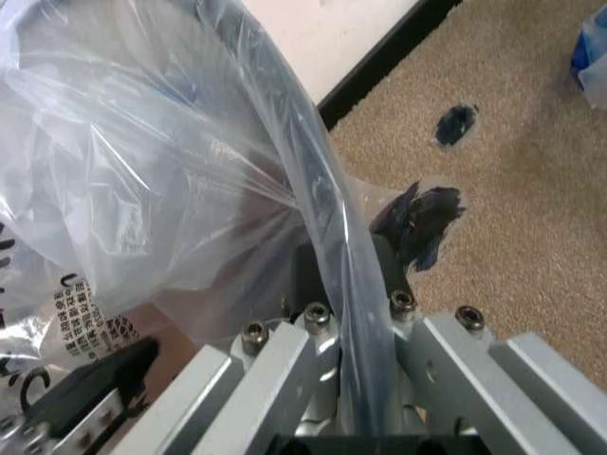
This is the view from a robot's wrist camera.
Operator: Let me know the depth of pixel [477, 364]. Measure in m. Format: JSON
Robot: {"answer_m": 0.068}
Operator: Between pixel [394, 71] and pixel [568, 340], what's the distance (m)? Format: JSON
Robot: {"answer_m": 0.363}
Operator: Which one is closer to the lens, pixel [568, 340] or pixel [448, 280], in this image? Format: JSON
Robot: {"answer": "pixel [568, 340]"}
